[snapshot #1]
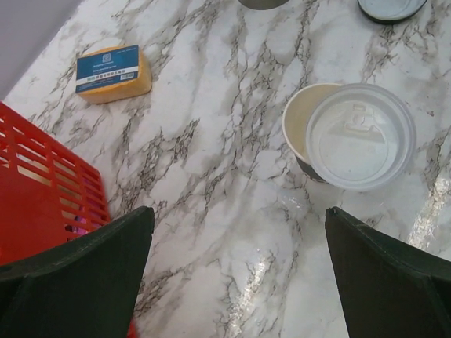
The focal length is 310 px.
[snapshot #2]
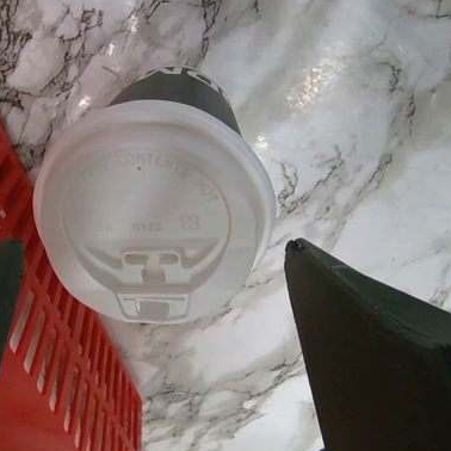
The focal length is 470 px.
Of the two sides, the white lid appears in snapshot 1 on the right.
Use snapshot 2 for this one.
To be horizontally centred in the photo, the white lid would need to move right.
